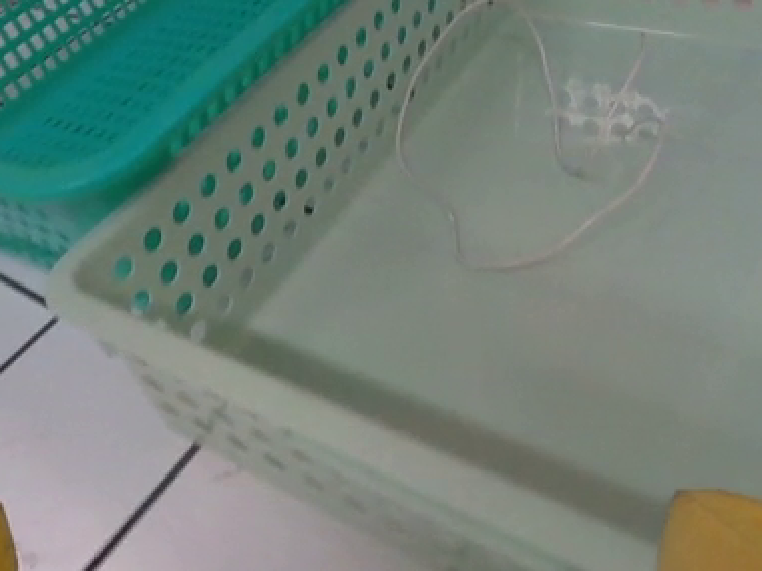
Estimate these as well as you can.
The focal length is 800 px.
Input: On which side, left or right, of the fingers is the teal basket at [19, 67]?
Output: left
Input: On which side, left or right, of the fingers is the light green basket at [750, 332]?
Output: right
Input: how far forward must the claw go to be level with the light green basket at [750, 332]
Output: approx. 6.4 inches
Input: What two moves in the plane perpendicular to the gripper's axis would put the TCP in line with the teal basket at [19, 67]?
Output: left: 7.1 inches, down: 1.6 inches
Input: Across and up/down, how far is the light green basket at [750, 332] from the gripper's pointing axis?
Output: right: 5.7 inches, down: 3.0 inches
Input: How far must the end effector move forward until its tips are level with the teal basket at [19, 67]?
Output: approx. 15.5 inches
